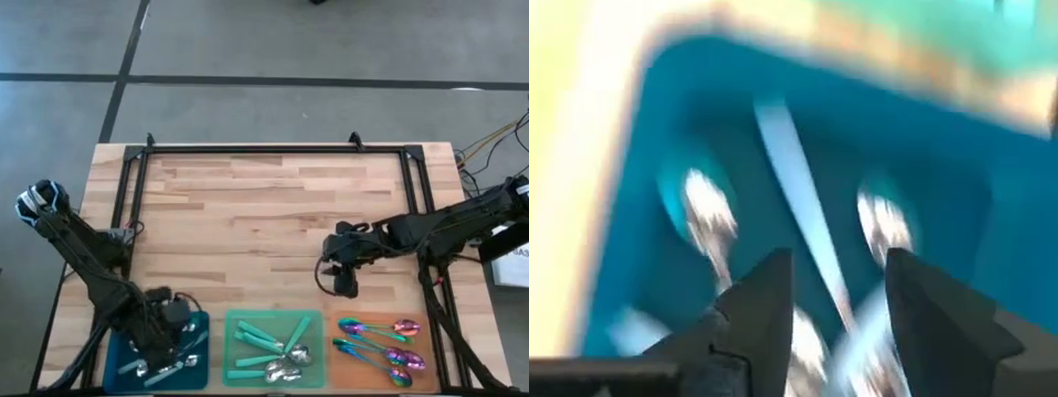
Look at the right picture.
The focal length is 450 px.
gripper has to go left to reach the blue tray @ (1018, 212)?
Nope

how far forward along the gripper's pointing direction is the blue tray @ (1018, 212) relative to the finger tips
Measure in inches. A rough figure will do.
4 inches

